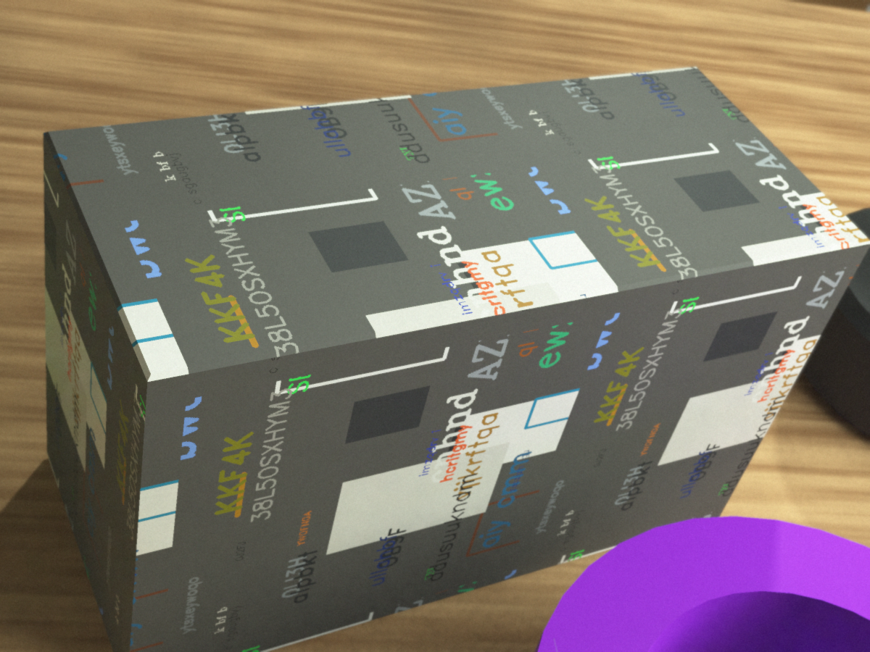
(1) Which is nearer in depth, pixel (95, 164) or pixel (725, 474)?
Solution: The nearer one is pixel (95, 164).
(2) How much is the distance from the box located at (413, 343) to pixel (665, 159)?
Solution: Roughly 88 millimetres in a straight line.
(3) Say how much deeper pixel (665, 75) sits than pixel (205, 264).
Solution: Looks like 83 millimetres.
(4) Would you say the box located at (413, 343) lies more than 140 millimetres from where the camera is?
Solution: Yep
